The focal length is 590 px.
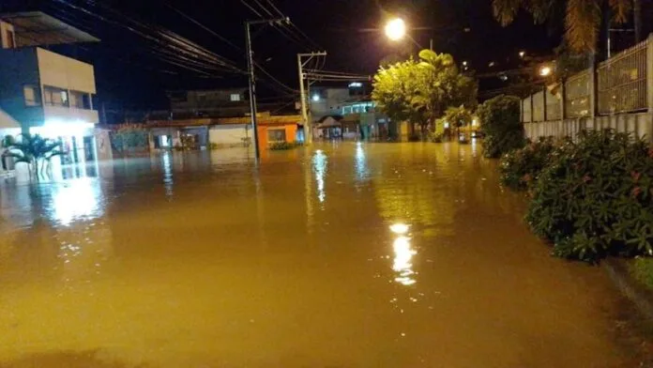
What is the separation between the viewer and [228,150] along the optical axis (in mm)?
51125

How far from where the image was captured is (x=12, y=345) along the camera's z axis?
197 inches

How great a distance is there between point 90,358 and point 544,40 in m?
46.6

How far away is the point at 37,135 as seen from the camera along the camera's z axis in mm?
29000

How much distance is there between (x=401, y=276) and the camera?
267 inches

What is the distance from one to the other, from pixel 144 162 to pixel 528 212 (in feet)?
101

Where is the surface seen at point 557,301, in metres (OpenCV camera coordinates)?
(2.25, 1.14, 5.70)

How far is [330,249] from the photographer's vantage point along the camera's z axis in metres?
8.38

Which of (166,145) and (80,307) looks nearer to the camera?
(80,307)

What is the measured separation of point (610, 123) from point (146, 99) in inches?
2673

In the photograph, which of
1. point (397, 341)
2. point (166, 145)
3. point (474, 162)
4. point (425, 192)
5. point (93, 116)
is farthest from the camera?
point (166, 145)

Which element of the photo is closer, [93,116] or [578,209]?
[578,209]

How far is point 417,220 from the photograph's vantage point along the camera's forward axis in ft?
34.0

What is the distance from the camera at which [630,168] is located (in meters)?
6.67

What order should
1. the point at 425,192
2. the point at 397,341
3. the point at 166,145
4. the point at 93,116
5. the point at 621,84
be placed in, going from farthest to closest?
1. the point at 166,145
2. the point at 93,116
3. the point at 425,192
4. the point at 621,84
5. the point at 397,341

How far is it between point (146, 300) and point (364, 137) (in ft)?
239

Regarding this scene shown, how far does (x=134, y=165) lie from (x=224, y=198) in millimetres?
19593

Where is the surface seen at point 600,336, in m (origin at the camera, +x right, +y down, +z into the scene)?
(2.23, 1.24, 4.78)

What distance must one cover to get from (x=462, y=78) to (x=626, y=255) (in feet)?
141

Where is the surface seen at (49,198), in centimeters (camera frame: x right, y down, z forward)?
(-794, 42, 1681)

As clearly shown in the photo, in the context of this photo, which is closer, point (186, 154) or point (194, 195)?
point (194, 195)

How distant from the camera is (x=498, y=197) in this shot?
42.5 ft

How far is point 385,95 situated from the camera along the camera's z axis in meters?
50.2
